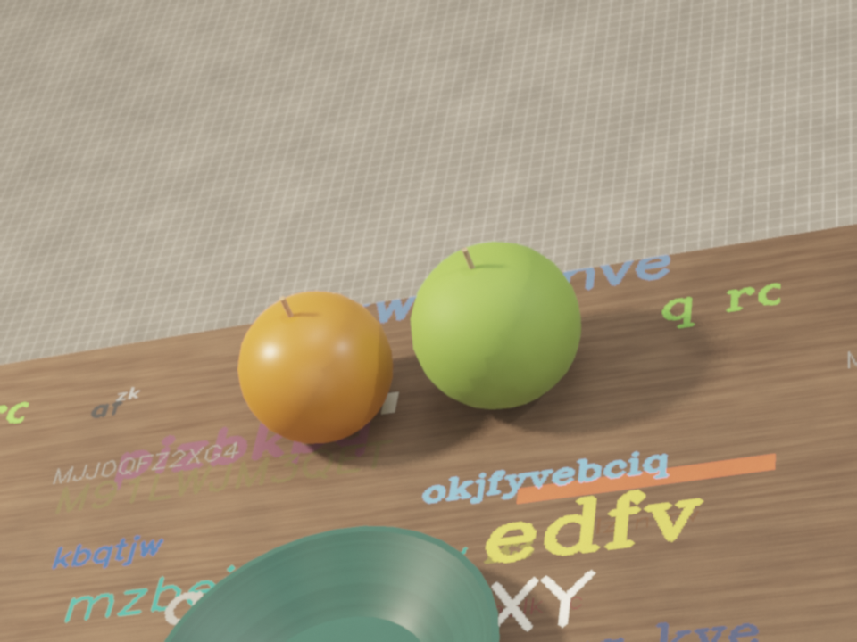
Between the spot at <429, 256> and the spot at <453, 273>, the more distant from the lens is the spot at <429, 256>.
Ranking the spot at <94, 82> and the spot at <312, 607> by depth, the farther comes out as the spot at <94, 82>.
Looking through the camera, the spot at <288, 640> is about 0.946 meters away.
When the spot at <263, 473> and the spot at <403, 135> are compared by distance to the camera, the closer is the spot at <263, 473>.
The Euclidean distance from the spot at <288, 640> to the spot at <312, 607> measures 0.016 meters.
